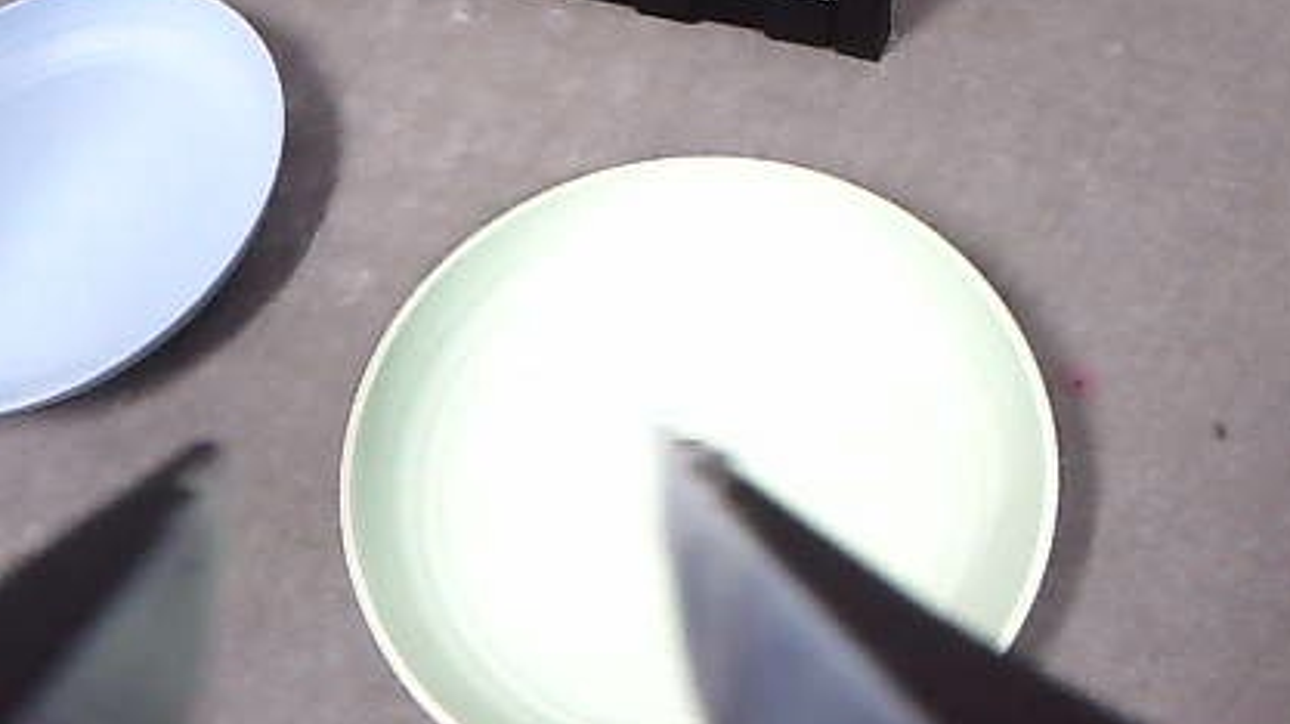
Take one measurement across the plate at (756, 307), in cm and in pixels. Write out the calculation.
Physical size ≈ 20.0 cm
Edge pixels: (385, 655), (989, 286)
Apparent size = √((989 − 385)² + (655 − 286)²) = 708 px
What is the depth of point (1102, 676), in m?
0.357
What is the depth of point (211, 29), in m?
0.551
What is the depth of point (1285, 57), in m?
0.444
